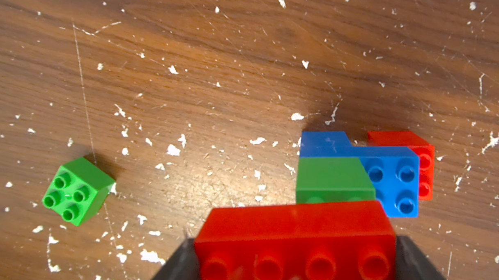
With fake shallow focus locked on the nearest part of the scene, which of the long red lego brick at 295,265 or the green block at 79,188 would look crisper?
A: the green block
B: the long red lego brick
=> B: the long red lego brick
Is it wrong to say that the green block at 79,188 sits right of the blue brick at 392,164 from the camera's point of view?
A: yes
B: no
=> A: yes
Would light from a torch held at the long red lego brick at 295,265 have to travel right or left across the picture to reach the green block at 79,188?
A: left
B: right
=> A: left
As the camera sees it, on which side, left or right, is the blue brick at 392,164 free to be touched without a sideways swipe also catching the long red lego brick at 295,265?
A: right
B: left
=> A: right
Suppose a depth sensor's output is colored so far things are bright and near things are dark. Which of the long red lego brick at 295,265 or the blue brick at 392,164 shows up darker?
A: the blue brick
B: the long red lego brick
=> B: the long red lego brick
